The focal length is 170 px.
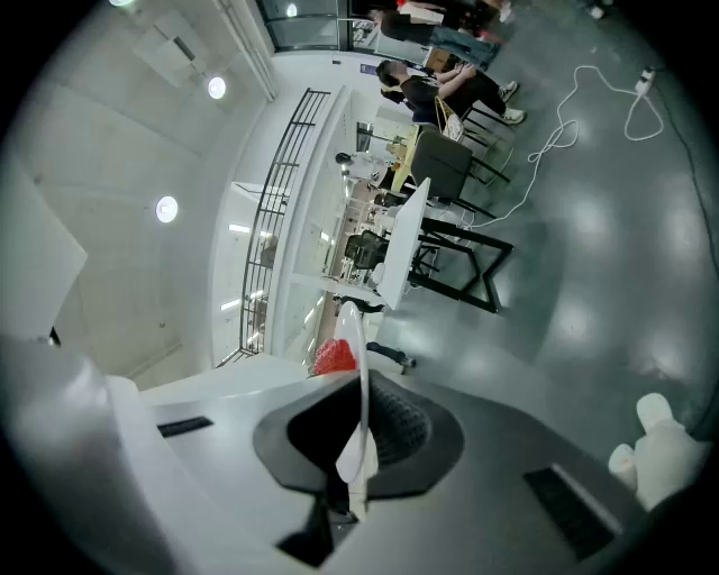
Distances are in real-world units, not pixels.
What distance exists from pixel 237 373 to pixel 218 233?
4178 millimetres

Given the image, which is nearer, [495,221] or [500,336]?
[500,336]

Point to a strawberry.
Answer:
[334,356]

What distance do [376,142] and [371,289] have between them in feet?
19.339

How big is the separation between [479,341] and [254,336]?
207.54 inches

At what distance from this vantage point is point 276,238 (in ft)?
13.071

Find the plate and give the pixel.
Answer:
[354,338]

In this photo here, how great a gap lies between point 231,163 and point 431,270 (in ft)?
18.597

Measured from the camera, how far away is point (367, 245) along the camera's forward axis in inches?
82.71

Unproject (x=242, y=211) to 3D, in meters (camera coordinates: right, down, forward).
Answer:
(-4.476, -2.809, 5.221)

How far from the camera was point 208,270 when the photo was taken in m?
3.785

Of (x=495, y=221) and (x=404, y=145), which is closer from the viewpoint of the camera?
(x=495, y=221)

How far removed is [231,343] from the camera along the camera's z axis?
6.326 meters

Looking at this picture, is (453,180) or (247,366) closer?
(453,180)

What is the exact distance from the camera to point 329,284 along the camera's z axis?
12.835 feet

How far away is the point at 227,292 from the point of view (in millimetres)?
5594

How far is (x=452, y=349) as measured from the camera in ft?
4.316

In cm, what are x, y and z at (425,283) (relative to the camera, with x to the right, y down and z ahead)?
(38.3, -2.4, 101.2)

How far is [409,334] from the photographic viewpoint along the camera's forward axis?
232.0 centimetres
